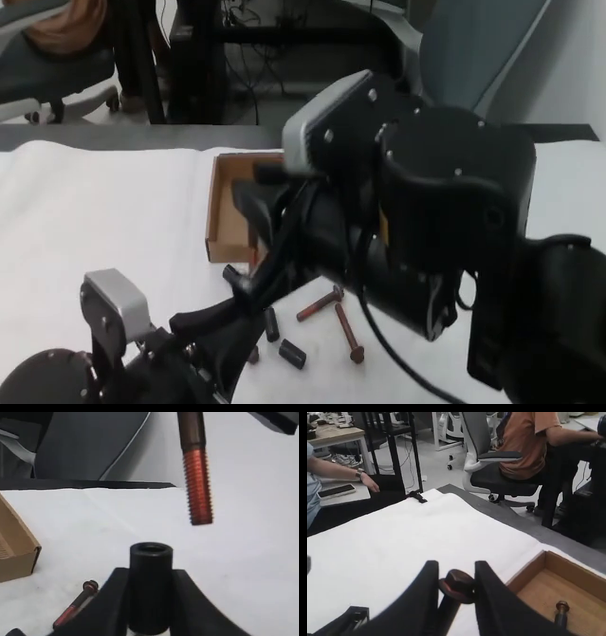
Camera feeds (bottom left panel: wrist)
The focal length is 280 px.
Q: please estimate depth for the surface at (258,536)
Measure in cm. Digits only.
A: 71.6
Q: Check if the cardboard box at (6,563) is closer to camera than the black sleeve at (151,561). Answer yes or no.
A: No.
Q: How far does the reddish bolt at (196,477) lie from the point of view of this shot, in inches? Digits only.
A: 4.1
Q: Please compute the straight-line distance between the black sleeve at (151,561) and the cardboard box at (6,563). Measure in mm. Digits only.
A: 245
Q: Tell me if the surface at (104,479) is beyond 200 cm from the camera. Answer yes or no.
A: No.
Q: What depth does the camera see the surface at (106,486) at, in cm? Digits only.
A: 67.0
